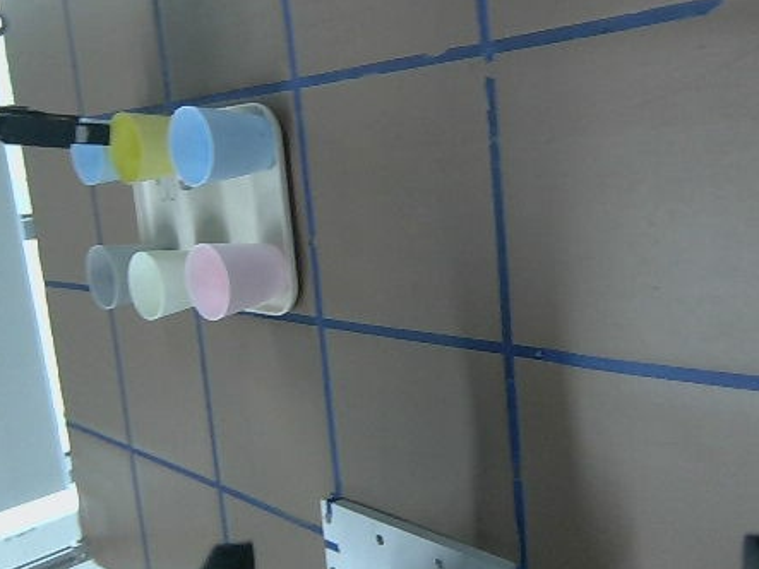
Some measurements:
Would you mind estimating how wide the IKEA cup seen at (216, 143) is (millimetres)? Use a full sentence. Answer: The IKEA cup seen at (216, 143) has a width of 65 mm.
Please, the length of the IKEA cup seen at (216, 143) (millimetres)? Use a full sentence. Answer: The estimate for the length of the IKEA cup seen at (216, 143) is 101 mm.
